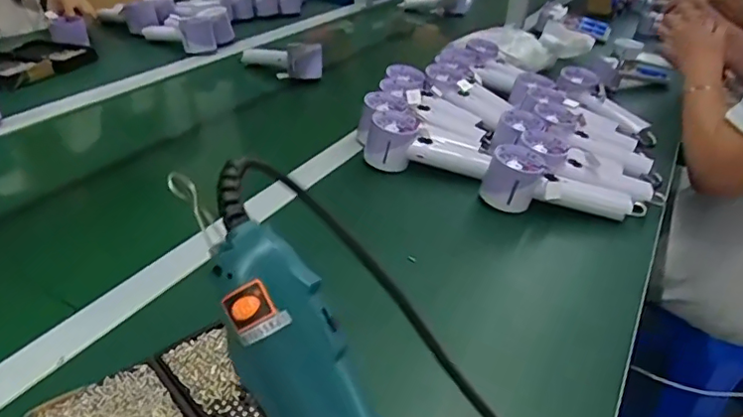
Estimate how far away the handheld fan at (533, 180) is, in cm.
70.3
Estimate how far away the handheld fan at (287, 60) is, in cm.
103.6
